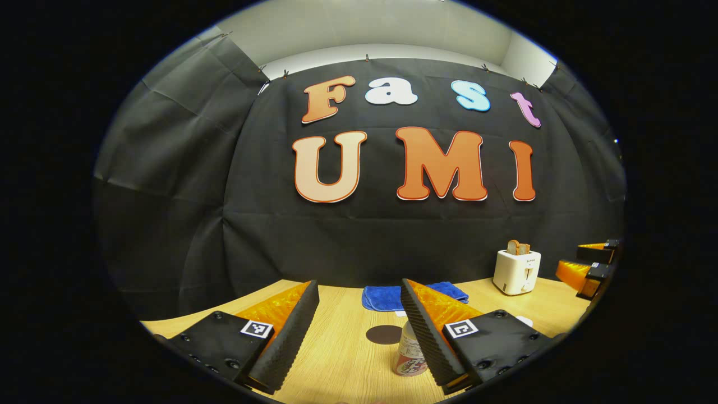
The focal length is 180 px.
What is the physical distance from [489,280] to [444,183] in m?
0.57

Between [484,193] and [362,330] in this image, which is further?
[484,193]

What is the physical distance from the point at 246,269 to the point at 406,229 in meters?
0.80

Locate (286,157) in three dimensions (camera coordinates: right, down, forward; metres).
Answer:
(-0.321, -0.242, 0.735)

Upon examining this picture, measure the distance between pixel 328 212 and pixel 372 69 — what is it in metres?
0.91

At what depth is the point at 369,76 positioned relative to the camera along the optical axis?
0.72m

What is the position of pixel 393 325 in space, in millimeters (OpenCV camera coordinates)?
(102, 391, 399)

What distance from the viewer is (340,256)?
0.69m

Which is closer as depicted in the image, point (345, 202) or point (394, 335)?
point (394, 335)

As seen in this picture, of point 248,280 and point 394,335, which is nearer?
point 394,335

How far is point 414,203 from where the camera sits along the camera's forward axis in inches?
26.34

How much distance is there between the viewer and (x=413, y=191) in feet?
2.18

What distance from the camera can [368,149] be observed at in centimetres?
68.8

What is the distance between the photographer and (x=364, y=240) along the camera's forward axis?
2.251 feet

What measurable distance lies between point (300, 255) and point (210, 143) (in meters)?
0.77

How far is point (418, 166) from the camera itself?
664mm

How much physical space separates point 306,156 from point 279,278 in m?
0.64

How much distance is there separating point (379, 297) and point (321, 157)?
663mm

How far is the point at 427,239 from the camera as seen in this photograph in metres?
0.67

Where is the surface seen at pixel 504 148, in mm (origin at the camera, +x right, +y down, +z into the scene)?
(716, -314, 620)

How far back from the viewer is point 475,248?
0.64 metres
